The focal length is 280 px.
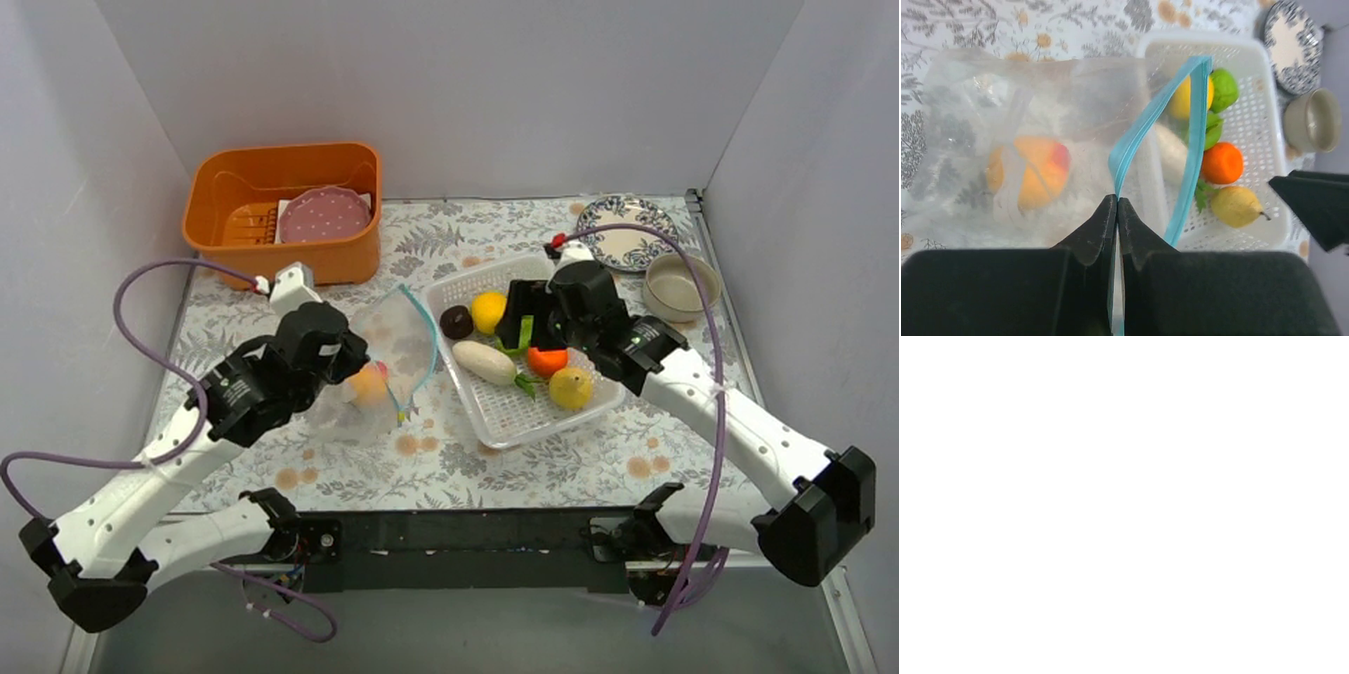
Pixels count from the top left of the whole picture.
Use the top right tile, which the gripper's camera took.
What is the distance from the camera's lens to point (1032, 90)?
37.1 cm

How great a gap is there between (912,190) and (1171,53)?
37.0cm

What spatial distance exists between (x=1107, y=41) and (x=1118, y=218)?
0.381 meters

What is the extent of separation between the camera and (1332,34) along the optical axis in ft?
2.494

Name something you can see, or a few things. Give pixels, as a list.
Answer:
- clear zip-top bag (986, 126)
- teal zipper (1193, 140)

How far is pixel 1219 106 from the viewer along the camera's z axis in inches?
18.05

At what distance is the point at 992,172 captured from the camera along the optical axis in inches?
13.39

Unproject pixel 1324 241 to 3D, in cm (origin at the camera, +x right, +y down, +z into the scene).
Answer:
(17.8, 6.1, 23.6)

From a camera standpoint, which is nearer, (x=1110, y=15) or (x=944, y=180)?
(x=944, y=180)

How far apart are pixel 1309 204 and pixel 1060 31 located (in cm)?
37.4

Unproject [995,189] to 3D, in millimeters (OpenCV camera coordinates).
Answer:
(-156, 24, 342)

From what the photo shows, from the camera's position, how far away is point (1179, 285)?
0.031 metres

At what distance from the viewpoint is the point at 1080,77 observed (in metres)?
0.403

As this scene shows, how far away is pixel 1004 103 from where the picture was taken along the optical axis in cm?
35.4

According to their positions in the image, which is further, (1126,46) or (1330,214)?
(1126,46)

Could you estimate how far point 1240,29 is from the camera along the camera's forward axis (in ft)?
1.880

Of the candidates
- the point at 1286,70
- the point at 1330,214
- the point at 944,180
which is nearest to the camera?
the point at 1330,214

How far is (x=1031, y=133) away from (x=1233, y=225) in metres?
0.358
